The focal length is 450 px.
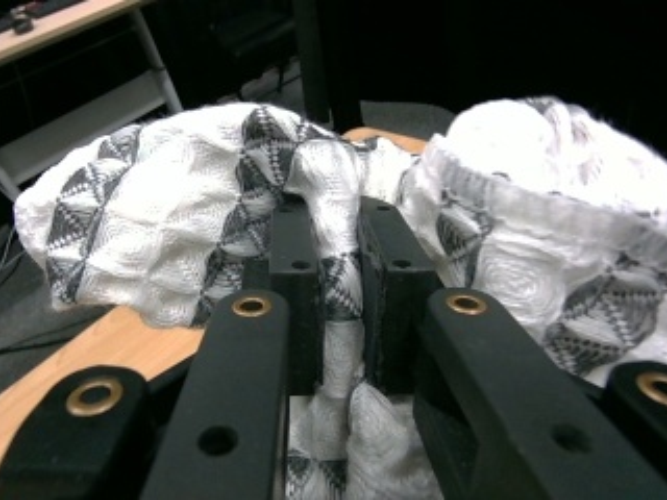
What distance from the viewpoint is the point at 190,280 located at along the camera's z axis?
0.357 ft

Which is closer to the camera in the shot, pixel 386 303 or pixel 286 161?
pixel 386 303

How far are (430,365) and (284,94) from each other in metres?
2.33

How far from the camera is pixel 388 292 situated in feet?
0.28

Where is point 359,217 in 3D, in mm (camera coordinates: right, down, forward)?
(6, -8, 106)

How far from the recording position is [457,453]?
0.07m

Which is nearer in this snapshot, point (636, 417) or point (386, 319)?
point (636, 417)

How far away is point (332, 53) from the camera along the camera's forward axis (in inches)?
55.63

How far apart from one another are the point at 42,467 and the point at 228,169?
7.6 cm

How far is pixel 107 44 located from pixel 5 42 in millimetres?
526

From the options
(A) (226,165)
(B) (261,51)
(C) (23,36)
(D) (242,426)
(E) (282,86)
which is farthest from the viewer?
(E) (282,86)

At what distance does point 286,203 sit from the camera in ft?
0.36

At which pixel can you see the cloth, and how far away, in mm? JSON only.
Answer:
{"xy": [171, 228], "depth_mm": 103}

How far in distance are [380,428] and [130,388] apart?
0.05 m

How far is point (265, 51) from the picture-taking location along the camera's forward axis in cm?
186.2

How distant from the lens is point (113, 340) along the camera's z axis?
423 mm

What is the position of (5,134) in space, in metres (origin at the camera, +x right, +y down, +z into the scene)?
(-1.236, -0.436, 1.603)

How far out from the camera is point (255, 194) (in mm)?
110
